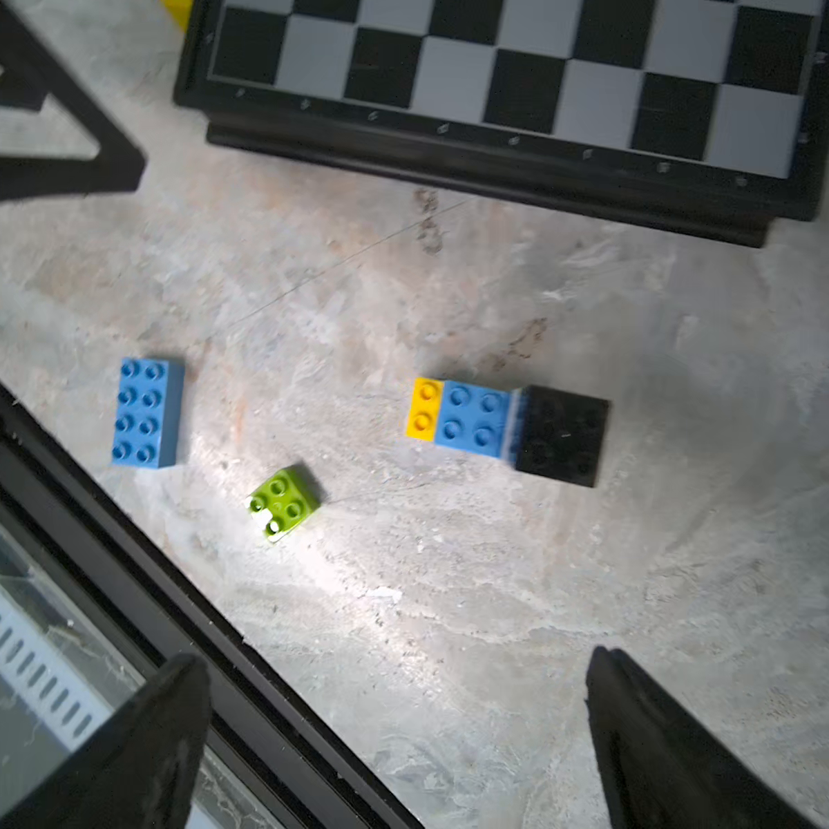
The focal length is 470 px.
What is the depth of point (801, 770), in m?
0.287
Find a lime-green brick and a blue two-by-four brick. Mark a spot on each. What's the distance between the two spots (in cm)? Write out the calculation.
Lime-green brick: at (283, 502), depth ≈ 28.9 cm
Blue two-by-four brick: at (150, 395), depth ≈ 29.1 cm
Gap in the image plane ≈ 10.5 cm
Depth gap = 29.1 − 28.9 = 0.2 cm
Distance = √(gap in the image plane² + depth gap²) = √(10.5² + 0.2²) = 10.5 cm
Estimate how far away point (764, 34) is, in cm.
24.8
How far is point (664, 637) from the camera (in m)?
0.292
